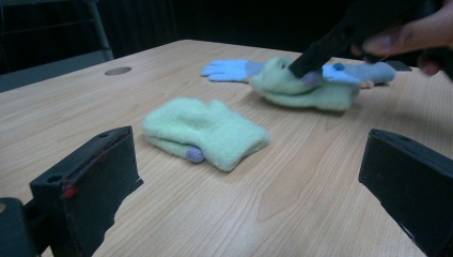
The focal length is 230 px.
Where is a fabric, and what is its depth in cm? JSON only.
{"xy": [190, 125], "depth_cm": 22.1}
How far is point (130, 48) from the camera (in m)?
1.621
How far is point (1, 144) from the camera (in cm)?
24.9
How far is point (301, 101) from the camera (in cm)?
26.1
